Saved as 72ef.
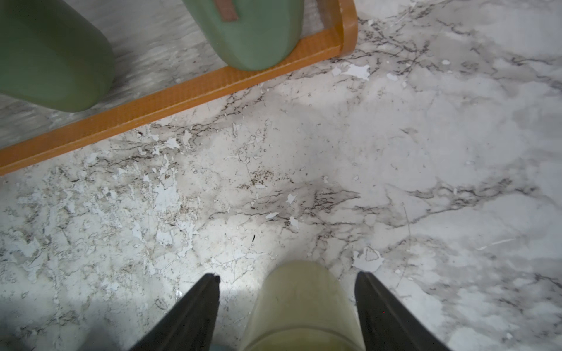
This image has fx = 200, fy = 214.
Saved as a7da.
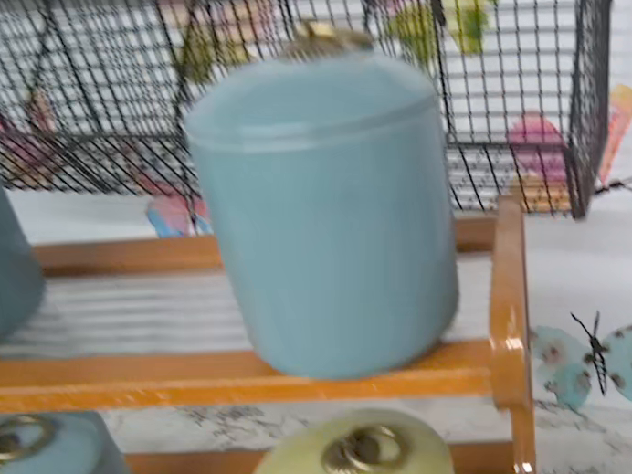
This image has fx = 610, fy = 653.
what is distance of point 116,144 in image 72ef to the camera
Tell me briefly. Close to 18.6 cm.
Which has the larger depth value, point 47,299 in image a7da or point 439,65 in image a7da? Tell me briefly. Probably point 439,65 in image a7da.
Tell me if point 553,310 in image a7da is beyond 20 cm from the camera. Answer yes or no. yes
